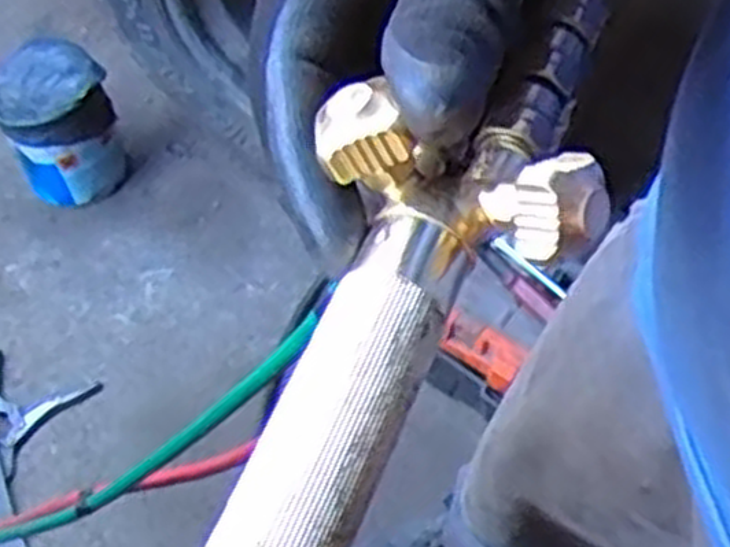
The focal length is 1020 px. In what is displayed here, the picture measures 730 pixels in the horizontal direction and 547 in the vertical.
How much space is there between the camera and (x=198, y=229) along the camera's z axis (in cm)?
163.1

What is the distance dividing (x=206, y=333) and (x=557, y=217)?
4.319 feet

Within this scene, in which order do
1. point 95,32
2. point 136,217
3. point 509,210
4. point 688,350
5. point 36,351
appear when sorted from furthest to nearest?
1. point 95,32
2. point 136,217
3. point 36,351
4. point 688,350
5. point 509,210

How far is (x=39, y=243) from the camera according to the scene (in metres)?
1.585

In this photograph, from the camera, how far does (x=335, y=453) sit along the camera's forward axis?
0.209 metres

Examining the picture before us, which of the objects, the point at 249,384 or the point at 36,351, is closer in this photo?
the point at 249,384

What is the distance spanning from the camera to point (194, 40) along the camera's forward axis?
1.484m

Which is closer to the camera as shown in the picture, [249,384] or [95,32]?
[249,384]

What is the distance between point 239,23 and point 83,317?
0.504 meters

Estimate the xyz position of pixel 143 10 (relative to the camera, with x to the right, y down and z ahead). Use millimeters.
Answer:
(-317, -376, 1439)

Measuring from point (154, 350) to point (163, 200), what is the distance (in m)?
0.300

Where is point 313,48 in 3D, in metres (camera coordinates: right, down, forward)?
(-0.013, -0.056, 0.252)

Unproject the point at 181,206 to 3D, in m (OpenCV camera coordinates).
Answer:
(-0.303, -0.111, 1.663)

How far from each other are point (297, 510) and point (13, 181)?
1.571 m

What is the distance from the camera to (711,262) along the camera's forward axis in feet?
1.097

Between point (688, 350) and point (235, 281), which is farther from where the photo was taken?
point (235, 281)

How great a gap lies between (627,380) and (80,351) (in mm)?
1067

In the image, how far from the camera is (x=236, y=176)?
5.681ft

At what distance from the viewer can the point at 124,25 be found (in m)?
1.473

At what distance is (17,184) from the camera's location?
5.418 feet

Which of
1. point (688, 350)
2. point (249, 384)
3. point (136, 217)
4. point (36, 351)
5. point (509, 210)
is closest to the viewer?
point (509, 210)

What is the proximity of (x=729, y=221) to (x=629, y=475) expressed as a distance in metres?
0.338

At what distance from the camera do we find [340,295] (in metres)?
0.240
